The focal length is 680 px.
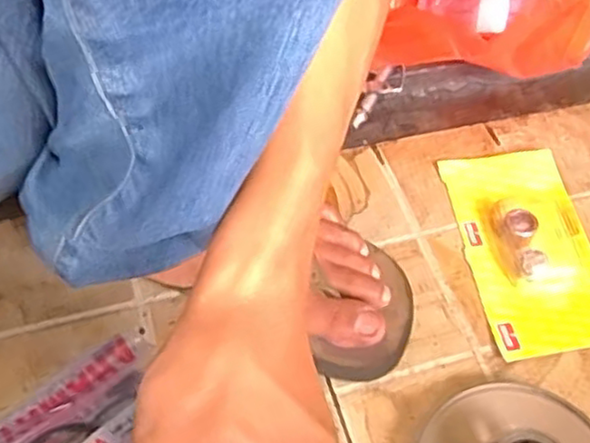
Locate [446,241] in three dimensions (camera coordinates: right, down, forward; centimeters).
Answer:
(11.2, 1.5, 48.5)

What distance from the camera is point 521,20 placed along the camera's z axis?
46.4 centimetres

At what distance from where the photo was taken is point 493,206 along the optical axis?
0.499m

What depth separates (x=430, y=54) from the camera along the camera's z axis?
52.9cm

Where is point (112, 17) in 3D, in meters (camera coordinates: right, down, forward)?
(-0.046, -0.052, 0.182)

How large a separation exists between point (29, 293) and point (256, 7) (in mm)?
336

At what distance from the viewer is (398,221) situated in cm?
49.6

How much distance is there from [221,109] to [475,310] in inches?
11.43

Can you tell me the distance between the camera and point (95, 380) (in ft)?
0.986

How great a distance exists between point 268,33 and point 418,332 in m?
0.294

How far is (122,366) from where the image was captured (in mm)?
307

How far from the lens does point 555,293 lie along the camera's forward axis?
449mm

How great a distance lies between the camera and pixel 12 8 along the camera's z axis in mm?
229

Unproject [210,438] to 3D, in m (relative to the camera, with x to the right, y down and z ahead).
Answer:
(-0.027, 0.071, 0.220)

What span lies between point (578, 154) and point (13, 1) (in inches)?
17.73

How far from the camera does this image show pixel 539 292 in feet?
1.477

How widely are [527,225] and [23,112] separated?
0.334 metres

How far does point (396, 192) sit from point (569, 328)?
162 mm

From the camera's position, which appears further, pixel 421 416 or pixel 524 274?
pixel 524 274
